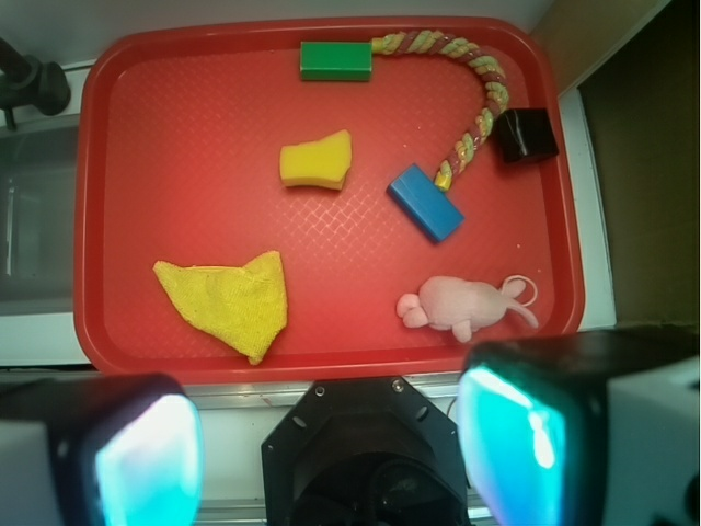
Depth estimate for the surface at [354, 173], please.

around 0.305 m

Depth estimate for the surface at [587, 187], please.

around 0.311 m

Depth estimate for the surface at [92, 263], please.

around 0.286 m

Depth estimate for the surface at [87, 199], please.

around 0.286 m

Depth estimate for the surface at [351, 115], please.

around 0.309 m

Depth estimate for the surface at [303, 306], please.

around 0.295 m

